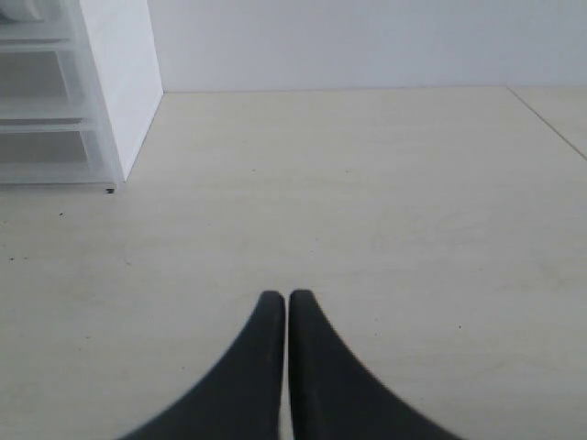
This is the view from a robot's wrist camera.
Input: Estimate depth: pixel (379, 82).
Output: 65.9 cm
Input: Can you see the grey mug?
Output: no
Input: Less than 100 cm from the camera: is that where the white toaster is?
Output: not visible
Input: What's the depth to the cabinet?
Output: 43.4 cm
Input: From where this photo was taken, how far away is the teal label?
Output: teal label not found
